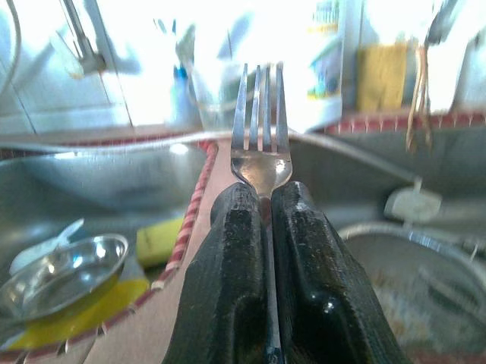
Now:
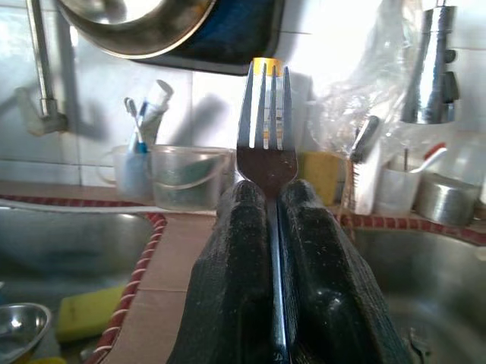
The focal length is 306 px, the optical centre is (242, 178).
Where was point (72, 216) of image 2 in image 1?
[129, 154]
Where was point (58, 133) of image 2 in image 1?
[98, 73]
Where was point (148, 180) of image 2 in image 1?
[193, 106]
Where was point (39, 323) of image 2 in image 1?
[119, 251]
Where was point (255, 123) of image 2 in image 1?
moved
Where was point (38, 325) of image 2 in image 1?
[119, 253]
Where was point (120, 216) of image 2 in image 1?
[173, 148]
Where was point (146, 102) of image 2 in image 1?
[175, 19]
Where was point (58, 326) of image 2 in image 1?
[138, 254]
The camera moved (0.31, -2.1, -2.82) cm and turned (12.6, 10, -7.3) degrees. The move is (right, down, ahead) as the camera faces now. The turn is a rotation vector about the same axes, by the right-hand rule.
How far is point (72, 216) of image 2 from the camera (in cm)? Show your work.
Same point in image 1: (129, 154)
Lens distortion: small
Corrected for the turn = (129, 154) rotated by (-12.6, -10, 7.3) degrees = (63, 203)
Disparity in y = 203 - 216 = -13 px
Pixels from centre = 203 - 178 = 25 px
Depth = (focal length * move down - pixels from centre * move ahead) / disparity = (306 * (-2.1) - 25 * (-2.82)) / (-13) = (-642.6 - (-70.5)) / (-13) = -572.1 / (-13) = 44.0 cm
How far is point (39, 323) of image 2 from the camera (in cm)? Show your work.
Same point in image 1: (119, 251)
Lens distortion: small
Corrected for the turn = (119, 251) rotated by (-12.6, -10, 7.3) degrees = (23, 315)
Disparity in x = 23 - 39 = -16 px
Pixels from centre = 23 - 242 = -219 px
Depth = (focal length * move right - pixels from centre * move ahead) / disparity = (306 * 0.31 - (-219) * (-2.82)) / (-16) = (94.86 - 617.58) / (-16) = -522.72 / (-16) = 32.7 cm
